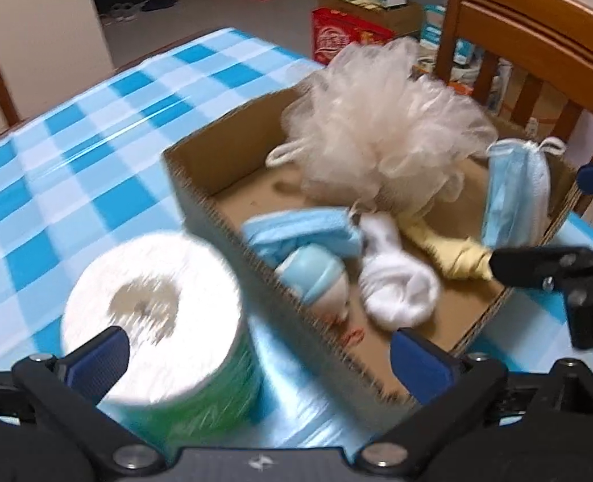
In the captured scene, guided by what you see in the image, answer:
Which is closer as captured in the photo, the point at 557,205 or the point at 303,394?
the point at 303,394

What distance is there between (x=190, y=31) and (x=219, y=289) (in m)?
2.71

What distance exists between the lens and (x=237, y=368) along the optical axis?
0.683ft

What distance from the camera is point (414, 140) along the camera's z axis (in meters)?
0.28

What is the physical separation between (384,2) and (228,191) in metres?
1.67

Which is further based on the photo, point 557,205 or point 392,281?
point 557,205

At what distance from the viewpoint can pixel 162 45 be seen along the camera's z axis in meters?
2.35

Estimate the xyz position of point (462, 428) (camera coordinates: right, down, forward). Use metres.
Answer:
(0.032, 0.035, 0.069)

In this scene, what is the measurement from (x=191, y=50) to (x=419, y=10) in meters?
1.46

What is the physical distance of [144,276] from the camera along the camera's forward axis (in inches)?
8.52

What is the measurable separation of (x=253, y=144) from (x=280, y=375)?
0.665 feet

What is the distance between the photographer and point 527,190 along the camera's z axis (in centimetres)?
29.5

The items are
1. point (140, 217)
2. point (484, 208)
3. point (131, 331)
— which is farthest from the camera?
point (140, 217)

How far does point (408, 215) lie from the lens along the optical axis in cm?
31.9

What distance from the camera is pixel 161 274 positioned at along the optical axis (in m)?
0.22

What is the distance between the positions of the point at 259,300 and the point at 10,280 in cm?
25.0

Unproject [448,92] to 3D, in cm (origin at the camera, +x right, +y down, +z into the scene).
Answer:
(11.5, -10.9, 29.0)

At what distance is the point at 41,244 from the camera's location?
36.4cm

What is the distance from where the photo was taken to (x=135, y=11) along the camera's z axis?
2.84 metres

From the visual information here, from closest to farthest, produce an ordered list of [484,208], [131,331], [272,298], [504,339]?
[131,331], [272,298], [504,339], [484,208]

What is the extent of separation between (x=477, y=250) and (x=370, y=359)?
112mm

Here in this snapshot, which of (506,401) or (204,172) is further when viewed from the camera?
(204,172)

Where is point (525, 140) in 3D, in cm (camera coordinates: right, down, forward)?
(20.1, -8.6, 32.4)
